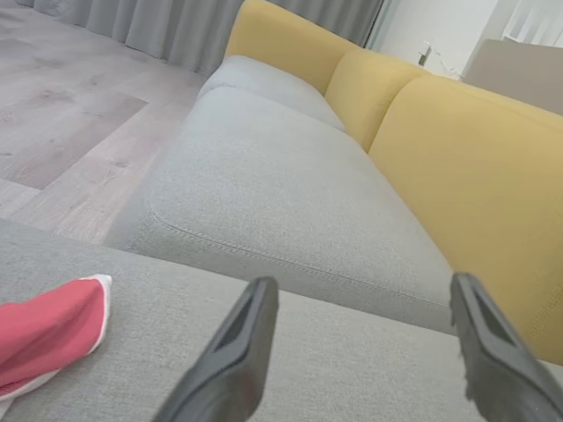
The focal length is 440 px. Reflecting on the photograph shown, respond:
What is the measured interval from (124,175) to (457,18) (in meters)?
1.623

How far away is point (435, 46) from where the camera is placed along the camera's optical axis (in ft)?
7.104

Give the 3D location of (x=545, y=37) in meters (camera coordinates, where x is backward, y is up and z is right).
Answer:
(-1.712, 0.734, 1.090)

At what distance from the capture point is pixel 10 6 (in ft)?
10.416

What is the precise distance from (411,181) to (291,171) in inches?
19.32

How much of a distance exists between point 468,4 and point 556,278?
5.782ft

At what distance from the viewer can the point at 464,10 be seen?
1967mm

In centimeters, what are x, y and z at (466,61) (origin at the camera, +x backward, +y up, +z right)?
(-179.4, 63.7, 77.7)

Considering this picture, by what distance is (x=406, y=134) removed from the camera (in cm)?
134.3

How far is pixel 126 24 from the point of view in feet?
11.562

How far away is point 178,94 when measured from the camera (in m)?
2.745

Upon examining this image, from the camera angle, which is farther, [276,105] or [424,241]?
[276,105]

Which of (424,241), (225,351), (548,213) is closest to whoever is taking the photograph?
(225,351)

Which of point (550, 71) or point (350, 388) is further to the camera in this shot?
point (550, 71)

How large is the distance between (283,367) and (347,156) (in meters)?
0.925

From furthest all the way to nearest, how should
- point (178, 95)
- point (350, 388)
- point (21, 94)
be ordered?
point (178, 95) > point (21, 94) > point (350, 388)

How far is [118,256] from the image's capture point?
421 mm

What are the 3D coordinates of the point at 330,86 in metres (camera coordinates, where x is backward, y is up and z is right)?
(-2.705, 0.751, 0.304)

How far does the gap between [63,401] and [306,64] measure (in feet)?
8.914

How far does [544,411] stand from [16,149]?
61.01 inches

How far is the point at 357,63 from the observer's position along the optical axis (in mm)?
2249

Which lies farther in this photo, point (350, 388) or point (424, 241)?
point (424, 241)

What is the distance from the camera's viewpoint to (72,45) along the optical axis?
2891 millimetres
